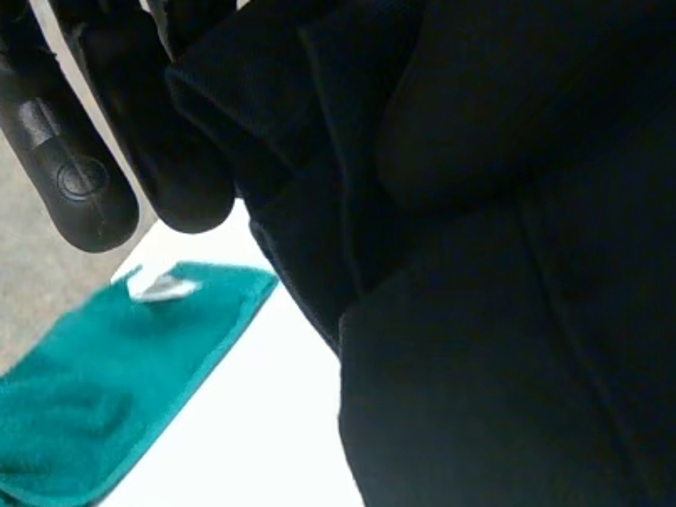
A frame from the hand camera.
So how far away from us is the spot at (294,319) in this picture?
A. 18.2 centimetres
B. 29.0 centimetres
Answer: B.
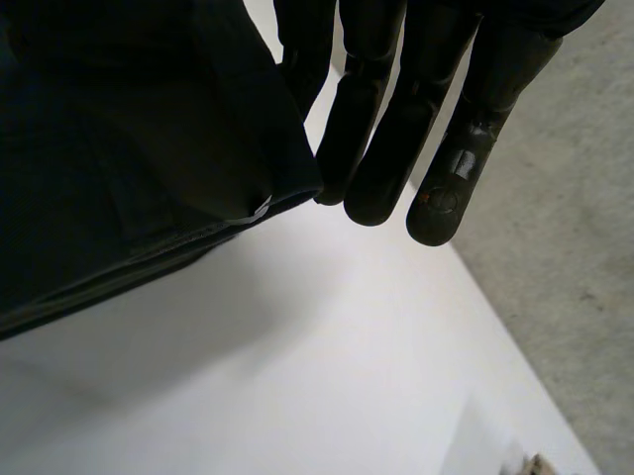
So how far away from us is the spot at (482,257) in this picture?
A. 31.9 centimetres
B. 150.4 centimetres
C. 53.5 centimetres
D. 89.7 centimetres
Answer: C.
